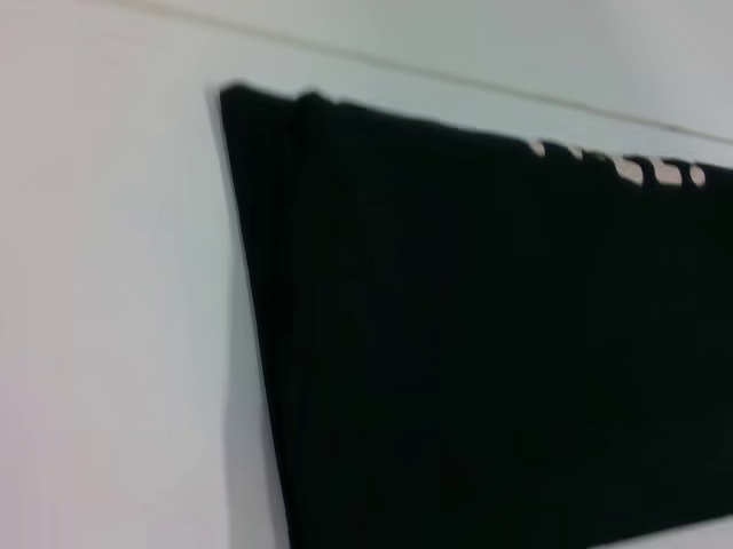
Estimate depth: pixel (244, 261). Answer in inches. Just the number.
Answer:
11.0
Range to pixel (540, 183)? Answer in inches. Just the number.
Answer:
14.8
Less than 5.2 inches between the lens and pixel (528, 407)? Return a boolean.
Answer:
false
